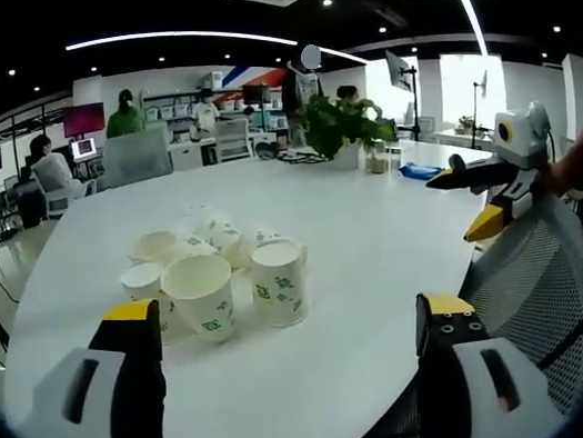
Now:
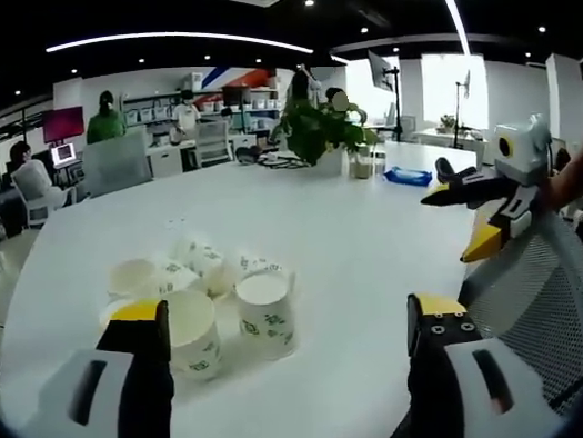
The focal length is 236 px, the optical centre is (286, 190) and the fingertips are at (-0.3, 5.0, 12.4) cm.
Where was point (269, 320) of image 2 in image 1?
[279, 283]
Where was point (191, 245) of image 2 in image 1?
[211, 222]
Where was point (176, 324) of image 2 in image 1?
[193, 282]
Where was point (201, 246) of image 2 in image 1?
[221, 223]
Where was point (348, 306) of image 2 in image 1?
[356, 283]
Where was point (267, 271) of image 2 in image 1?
[281, 242]
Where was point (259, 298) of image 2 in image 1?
[271, 262]
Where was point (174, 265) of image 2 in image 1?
[195, 239]
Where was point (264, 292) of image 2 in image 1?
[277, 257]
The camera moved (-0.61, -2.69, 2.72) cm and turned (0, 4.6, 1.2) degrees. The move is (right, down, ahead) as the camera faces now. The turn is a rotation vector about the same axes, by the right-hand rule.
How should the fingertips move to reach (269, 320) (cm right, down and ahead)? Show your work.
Same point in image 1: (279, 283)
Lens distortion: too large to triangulate
Depth by eye ≈ 19.1 cm
Right of the camera ≈ -1.6 cm
Down from the camera ≈ 11.8 cm
From the fingertips = (right, down, depth) − fingertips = (-1.6, 11.8, 19.1) − (-0.3, 5.0, 12.4) = (-1.3, 6.8, 6.7) cm
Would closing now pinch that exact spot? no
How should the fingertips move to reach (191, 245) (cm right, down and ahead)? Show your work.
Same point in image 1: (211, 222)
Lens distortion: too large to triangulate
Depth by eye ≈ 32.2 cm
Right of the camera ≈ -14.1 cm
Down from the camera ≈ 8.1 cm
From the fingertips = (right, down, depth) − fingertips = (-14.1, 8.1, 32.2) − (-0.3, 5.0, 12.4) = (-13.8, 3.1, 19.8) cm
Would closing now pinch that exact spot? no
